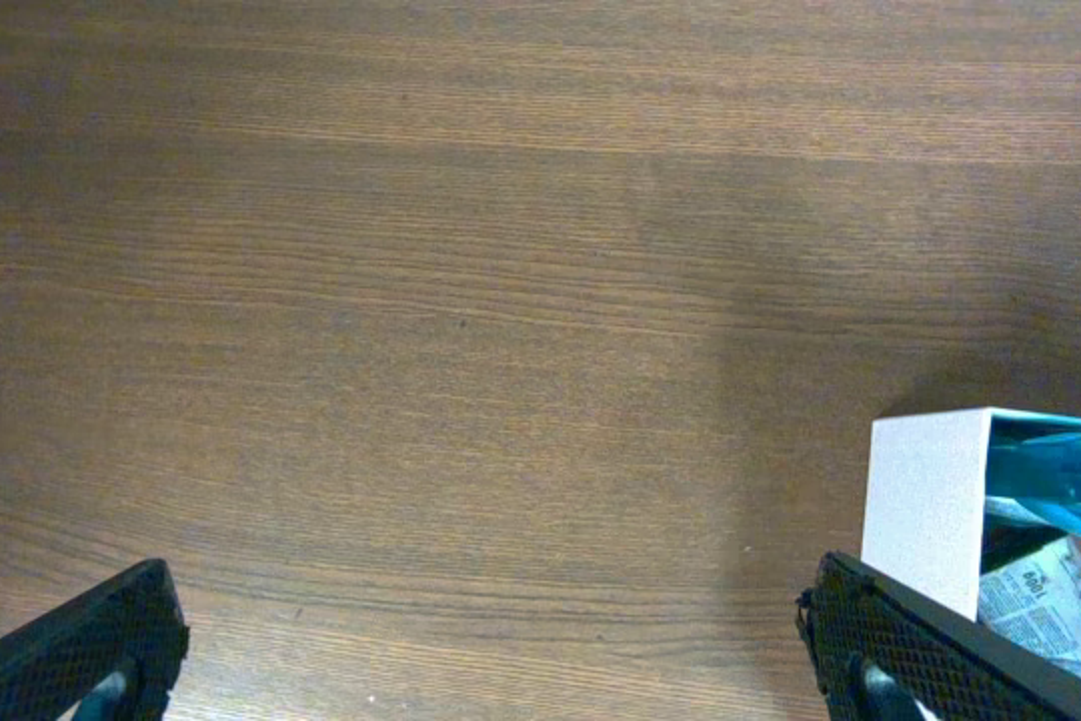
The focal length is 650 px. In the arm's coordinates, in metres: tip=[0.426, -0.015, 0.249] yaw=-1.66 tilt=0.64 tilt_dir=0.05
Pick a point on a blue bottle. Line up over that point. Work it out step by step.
Blue bottle: pixel (1065, 473)
Spot straight below the gripper: (547, 508)
Gap right in the image ≈ 0.182 m
Gap up in the image ≈ 0.019 m
Image right, in the arm's axes = (cos(yaw), sin(yaw)) = (cos(-1.66), sin(-1.66)) = (-0.089, -0.996)
Image up, in the arm's axes = (-sin(yaw), cos(yaw)) = (0.996, -0.089)
Move = gap right · image right + gap up · image up = 0.182 · (-0.089, -0.996) + 0.019 · (0.996, -0.089) = (0.003, -0.183) m
New position = tip + move = (0.426, -0.015) + (0.003, -0.183) = (0.429, -0.198) m
Length of the move = √(0.003² + (-0.183)²) = 0.183 m
Lined up before the move (within 0.02 m)? 0.183 ≥ 0.02, so no
